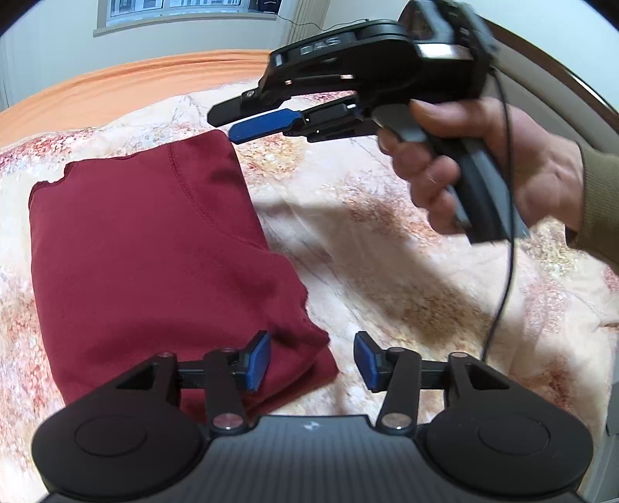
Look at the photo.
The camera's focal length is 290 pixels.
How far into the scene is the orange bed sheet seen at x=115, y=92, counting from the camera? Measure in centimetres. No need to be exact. 53 centimetres.
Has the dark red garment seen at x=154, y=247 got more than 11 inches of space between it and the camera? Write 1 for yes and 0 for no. 0
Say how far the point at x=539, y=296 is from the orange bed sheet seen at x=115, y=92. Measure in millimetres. 979 millimetres.
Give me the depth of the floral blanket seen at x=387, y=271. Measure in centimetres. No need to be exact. 22 centimetres.
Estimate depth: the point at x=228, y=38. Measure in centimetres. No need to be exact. 164 centimetres.
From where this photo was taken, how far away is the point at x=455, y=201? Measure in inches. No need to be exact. 6 inches.
